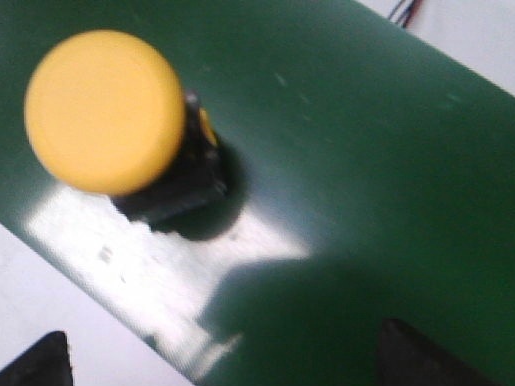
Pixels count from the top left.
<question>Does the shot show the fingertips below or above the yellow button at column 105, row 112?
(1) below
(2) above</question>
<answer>(1) below</answer>
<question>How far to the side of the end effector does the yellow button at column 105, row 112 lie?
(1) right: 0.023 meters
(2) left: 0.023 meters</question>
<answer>(2) left: 0.023 meters</answer>
